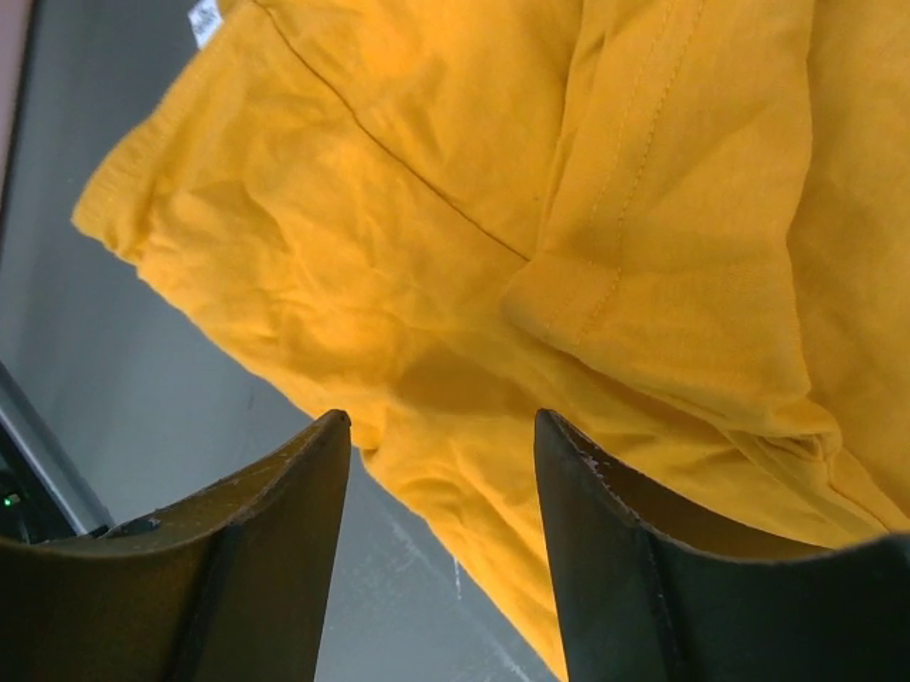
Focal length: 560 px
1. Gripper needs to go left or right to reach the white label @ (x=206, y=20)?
left
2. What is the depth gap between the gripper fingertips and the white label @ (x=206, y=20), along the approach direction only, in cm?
11.3 cm
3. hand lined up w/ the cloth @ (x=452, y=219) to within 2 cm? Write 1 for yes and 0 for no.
0
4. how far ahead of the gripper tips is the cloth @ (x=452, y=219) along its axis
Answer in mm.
44 mm
